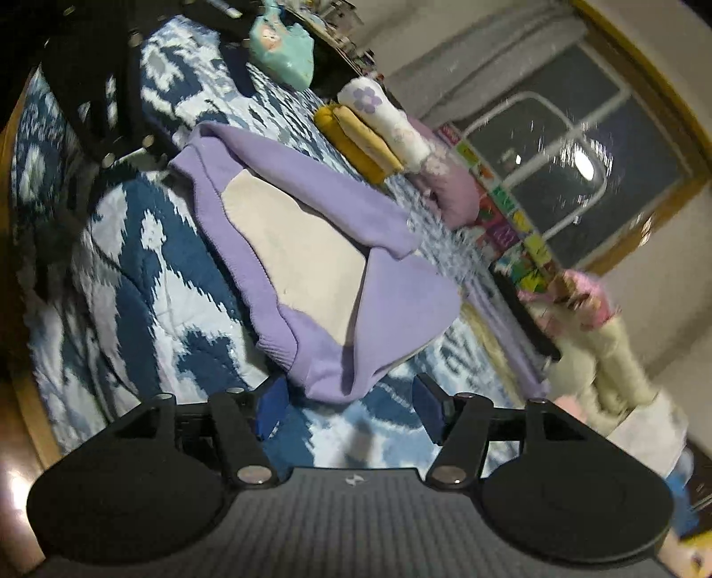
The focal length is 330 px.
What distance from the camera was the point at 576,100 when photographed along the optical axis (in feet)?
4.751

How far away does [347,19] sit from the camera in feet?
5.178

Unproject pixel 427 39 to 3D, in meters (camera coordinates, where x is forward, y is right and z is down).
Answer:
(1.716, 0.518, -1.803)

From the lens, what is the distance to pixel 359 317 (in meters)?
0.215

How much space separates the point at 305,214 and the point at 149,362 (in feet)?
0.580

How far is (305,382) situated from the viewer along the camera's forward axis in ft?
0.518

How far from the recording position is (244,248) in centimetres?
18.4

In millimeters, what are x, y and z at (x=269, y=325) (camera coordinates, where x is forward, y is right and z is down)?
(162, -42, 12)

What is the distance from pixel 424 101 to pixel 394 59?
1.558 ft

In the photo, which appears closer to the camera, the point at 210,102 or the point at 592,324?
the point at 210,102

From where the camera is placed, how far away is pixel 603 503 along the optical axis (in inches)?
1.50

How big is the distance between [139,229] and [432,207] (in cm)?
136.6

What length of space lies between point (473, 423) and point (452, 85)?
2.187 meters

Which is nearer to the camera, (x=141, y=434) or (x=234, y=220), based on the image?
(x=141, y=434)

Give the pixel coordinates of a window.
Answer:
(578, 177)

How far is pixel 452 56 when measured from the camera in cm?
162.2

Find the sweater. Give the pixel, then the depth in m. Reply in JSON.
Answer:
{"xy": [302, 248], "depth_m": 0.233}

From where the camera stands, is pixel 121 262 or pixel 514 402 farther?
pixel 514 402

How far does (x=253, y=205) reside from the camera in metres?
0.214
